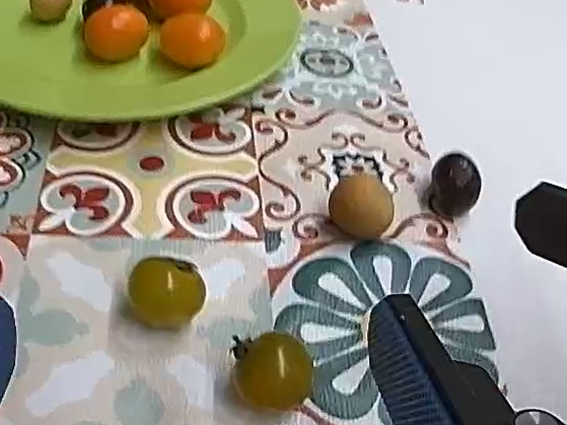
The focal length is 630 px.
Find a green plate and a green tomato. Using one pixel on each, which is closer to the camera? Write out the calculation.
Green plate: at (21, 63), depth ~ 34.2 cm
Green tomato: at (167, 287), depth ~ 21.7 cm
Compare the depths: 21.7 < 34.2
Answer: green tomato
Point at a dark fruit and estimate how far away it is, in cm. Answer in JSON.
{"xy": [454, 178], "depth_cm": 27.1}
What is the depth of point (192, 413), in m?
0.204
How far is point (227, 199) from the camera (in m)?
0.282
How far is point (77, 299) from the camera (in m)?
0.237
